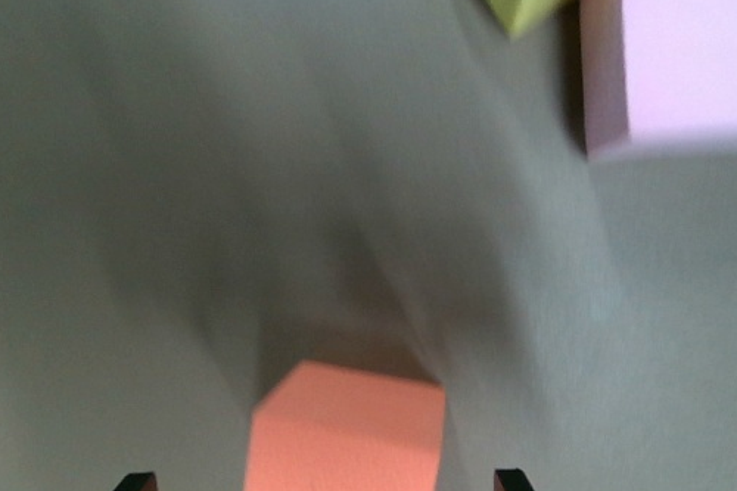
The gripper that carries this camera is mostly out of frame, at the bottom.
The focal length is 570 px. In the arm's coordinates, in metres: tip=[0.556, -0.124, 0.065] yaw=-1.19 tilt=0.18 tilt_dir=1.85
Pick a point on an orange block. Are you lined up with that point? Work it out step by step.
Orange block: pixel (344, 450)
Spot straight below the gripper: (341, 454)
Offset right in the picture ~ 0.002 m
Offset up in the picture ~ 0.001 m
Picture right, in the arm's axes = (cos(yaw), sin(yaw)) = (cos(-1.19), sin(-1.19)) = (0.372, -0.928)
Picture up, in the arm's axes = (-sin(yaw), cos(yaw)) = (0.928, 0.372)
Move = offset right * picture right + offset up * picture up = 0.002 * (0.372, -0.928) + 0.001 * (0.928, 0.372) = (0.002, -0.001) m
New position = tip + move = (0.556, -0.124) + (0.002, -0.001) = (0.558, -0.125) m
Distance to move = sqrt(0.002**2 + (-0.001)**2) = 0.002 m
Lined up (within 0.02 m)? 0.002 < 0.02, so yes
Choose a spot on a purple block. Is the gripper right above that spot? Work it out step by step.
Purple block: pixel (708, 11)
Spot straight below the gripper: (341, 454)
Offset right in the picture ~ 0.102 m
Offset up in the picture ~ 0.129 m
Picture right, in the arm's axes = (cos(yaw), sin(yaw)) = (cos(-1.19), sin(-1.19)) = (0.372, -0.928)
Picture up, in the arm's axes = (-sin(yaw), cos(yaw)) = (0.928, 0.372)
Move = offset right * picture right + offset up * picture up = 0.102 * (0.372, -0.928) + 0.129 * (0.928, 0.372) = (0.158, -0.047) m
New position = tip + move = (0.556, -0.124) + (0.158, -0.047) = (0.714, -0.171) m
Distance to move = sqrt(0.158**2 + (-0.047)**2) = 0.165 m
Lined up (within 0.02 m)? 0.165 >= 0.02, so no
